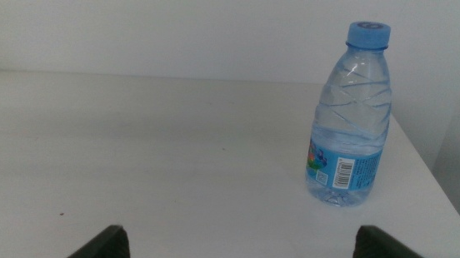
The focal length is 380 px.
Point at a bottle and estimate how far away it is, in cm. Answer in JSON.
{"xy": [352, 116], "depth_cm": 31.8}
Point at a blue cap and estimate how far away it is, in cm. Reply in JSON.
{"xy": [368, 34], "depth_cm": 29.0}
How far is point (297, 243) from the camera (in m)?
0.325
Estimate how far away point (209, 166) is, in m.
0.420
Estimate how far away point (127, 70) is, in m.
0.635
